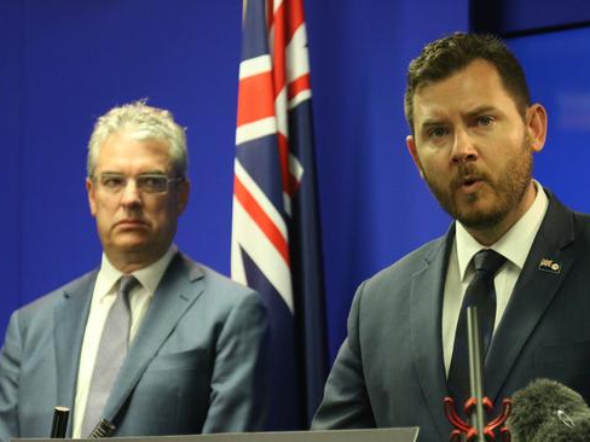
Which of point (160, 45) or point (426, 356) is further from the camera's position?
point (160, 45)

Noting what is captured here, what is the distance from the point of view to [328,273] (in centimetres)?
479

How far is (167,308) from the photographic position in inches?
150

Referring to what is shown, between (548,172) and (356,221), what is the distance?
0.73 m

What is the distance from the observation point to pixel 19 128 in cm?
558

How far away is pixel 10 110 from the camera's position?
5.60 meters

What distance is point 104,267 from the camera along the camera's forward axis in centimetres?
400

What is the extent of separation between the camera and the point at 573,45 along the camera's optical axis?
4.58 meters

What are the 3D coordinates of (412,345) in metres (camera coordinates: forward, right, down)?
(2.77, 0.26, 0.28)

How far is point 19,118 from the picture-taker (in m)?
5.58

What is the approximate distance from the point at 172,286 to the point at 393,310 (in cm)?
116

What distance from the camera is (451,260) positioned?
2915mm

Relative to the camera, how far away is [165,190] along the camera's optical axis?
3976mm

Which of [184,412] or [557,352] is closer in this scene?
[557,352]

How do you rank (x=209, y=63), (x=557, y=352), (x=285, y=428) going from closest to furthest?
(x=557, y=352)
(x=285, y=428)
(x=209, y=63)

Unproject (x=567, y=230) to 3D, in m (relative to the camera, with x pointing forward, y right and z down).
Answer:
(2.77, 0.60, 0.02)

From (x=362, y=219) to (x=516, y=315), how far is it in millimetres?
2070

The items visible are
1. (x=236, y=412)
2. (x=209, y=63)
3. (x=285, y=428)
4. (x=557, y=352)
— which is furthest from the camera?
(x=209, y=63)

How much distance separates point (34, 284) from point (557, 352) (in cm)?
334

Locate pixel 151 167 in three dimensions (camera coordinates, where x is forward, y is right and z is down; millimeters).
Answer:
(3973, -456, -171)

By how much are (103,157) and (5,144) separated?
1.75 meters

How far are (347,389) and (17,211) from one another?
3015mm

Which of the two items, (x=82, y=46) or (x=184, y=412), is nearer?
(x=184, y=412)
